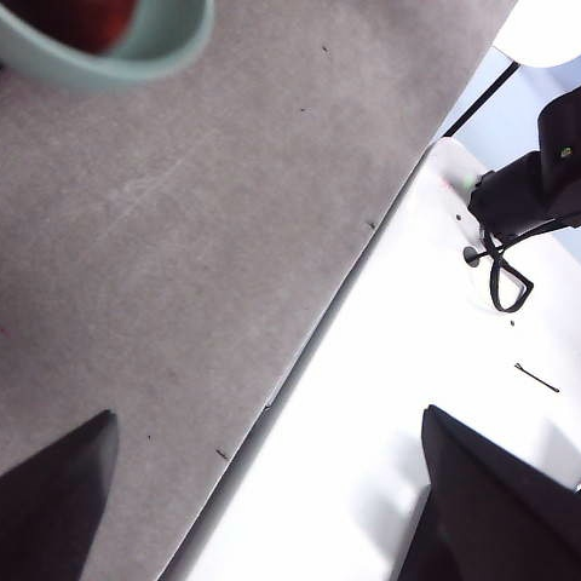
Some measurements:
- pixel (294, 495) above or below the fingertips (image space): below
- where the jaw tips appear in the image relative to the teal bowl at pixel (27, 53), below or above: below
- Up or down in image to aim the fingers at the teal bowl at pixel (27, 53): up
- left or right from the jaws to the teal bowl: left
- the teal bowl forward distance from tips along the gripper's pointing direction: 0.147 m
